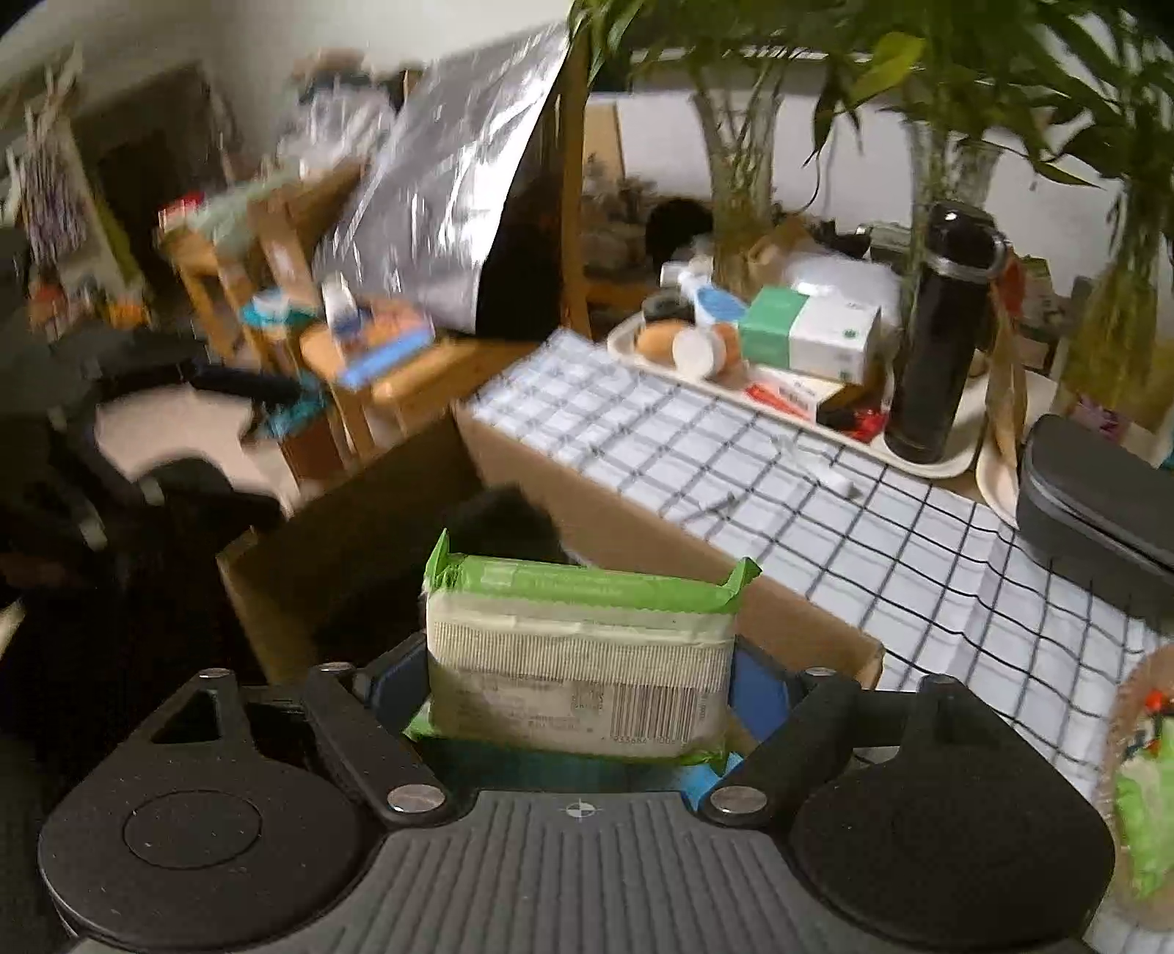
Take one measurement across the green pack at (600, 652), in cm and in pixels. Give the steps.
True span ≈ 6.7 cm
Edge pixels: (426, 637), (731, 664)
Apparent span = √((731 − 426)² + (664 − 637)²) = 306 px
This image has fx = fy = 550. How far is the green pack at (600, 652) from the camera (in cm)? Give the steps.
Distance from the camera = focal length × true span / apparent span = 550 × 6.7 / 306 = 12.0 cm
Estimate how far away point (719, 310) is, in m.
0.603
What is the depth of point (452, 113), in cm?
74.7
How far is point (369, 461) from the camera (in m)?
0.283
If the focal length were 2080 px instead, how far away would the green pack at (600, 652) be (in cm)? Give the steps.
Distance from the camera = focal length × true span / apparent span = 2080 × 6.7 / 306 = 45.5 cm
